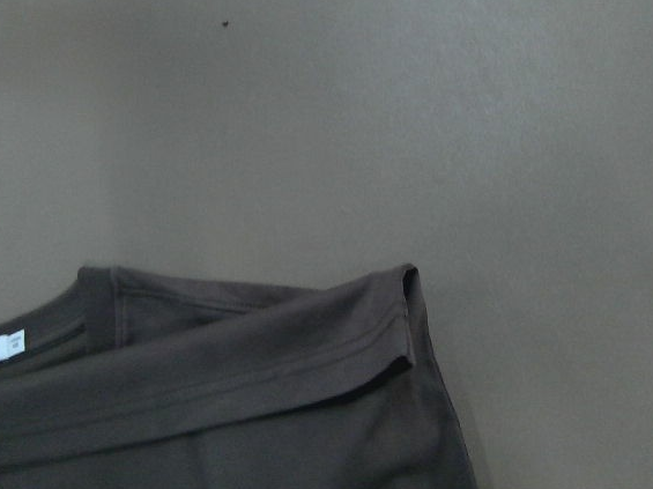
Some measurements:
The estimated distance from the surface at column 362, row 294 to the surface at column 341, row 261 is two centimetres.
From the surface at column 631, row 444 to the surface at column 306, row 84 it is twenty-two centimetres.
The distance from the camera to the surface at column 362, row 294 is twenty-five centimetres.
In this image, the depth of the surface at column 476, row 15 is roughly twenty-seven centimetres.
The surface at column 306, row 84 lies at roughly twenty-eight centimetres from the camera.
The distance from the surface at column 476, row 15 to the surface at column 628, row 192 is eleven centimetres.
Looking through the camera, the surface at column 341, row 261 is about twenty-six centimetres away.
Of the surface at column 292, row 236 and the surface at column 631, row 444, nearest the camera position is the surface at column 631, row 444.
